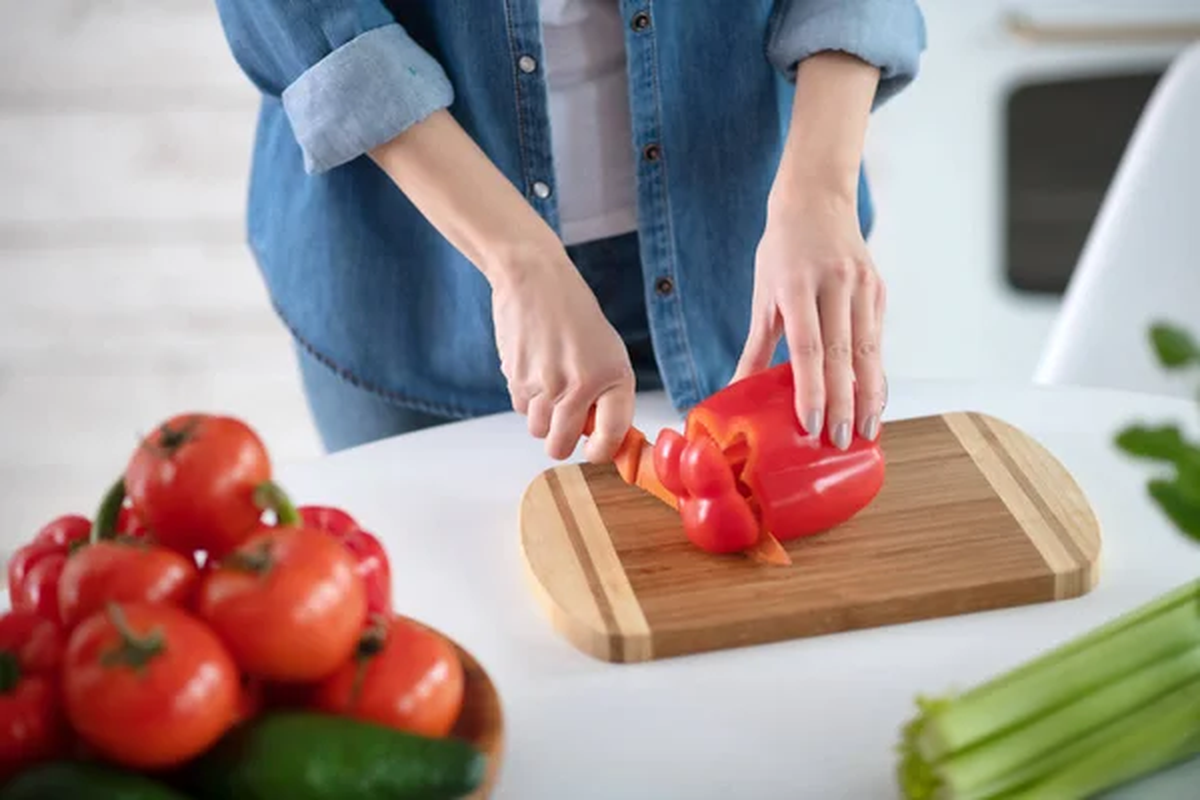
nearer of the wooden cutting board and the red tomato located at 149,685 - the red tomato
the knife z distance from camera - 1.43 m
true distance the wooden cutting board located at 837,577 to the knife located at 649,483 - 0.13 m
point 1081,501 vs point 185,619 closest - point 185,619
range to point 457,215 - 1.43 m
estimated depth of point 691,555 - 1.38 m
